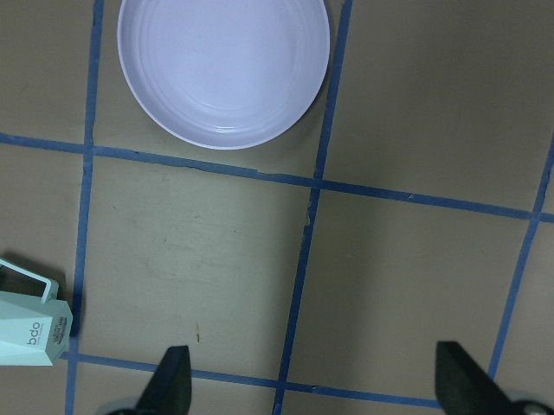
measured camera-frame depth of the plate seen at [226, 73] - 40.3 centimetres
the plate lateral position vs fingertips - left 6.8 centimetres
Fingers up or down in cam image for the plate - up
